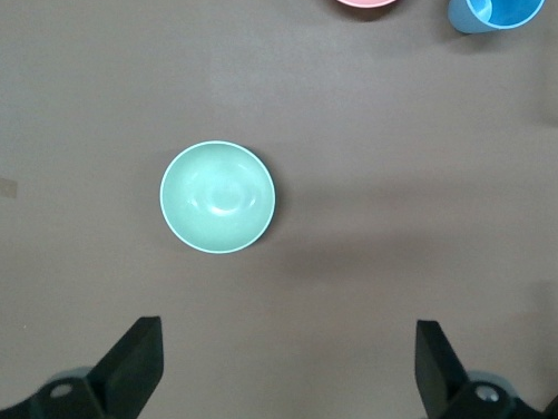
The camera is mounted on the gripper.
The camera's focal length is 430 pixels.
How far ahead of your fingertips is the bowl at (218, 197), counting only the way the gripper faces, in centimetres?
~38.7 centimetres
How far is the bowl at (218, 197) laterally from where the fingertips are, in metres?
left 0.116 metres
